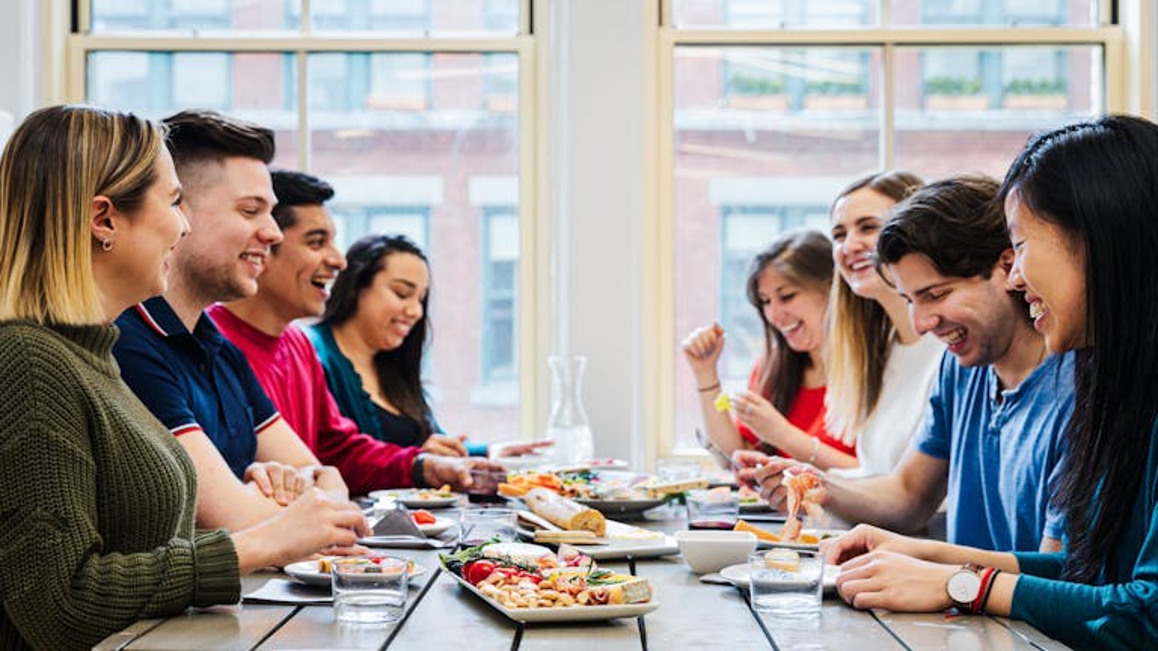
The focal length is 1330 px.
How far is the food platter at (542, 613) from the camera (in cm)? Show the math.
Edge pixels: (444, 572), (658, 605)
Real size ≈ 25.4 cm
Size in the image = √((658 − 444)² + (605 − 572)²) = 217 px
Distance = focal length × real size ÷ size in the image = 1330 × 25.4 ÷ 217 = 155.7 cm
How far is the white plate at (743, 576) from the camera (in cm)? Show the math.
Edge pixels: (719, 576), (837, 578)
Real size ≈ 16.1 cm
Size in the image = √((837 − 719)² + (578 − 576)²) = 118 px
Distance = focal length × real size ÷ size in the image = 1330 × 16.1 ÷ 118 = 181.5 cm
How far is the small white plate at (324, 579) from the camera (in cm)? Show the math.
Edge pixels: (283, 573), (426, 573)
Real size ≈ 19.1 cm
Size in the image = 426 − 283 = 143 px
Distance = focal length × real size ÷ size in the image = 1330 × 19.1 ÷ 143 = 177.6 cm
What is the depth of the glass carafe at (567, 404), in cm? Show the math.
Edge pixels: (563, 356), (572, 466)
Real size ≈ 31.4 cm
Size in the image = √((572 − 563)² + (466 − 356)²) = 110 px
Distance = focal length × real size ÷ size in the image = 1330 × 31.4 ÷ 110 = 379.7 cm
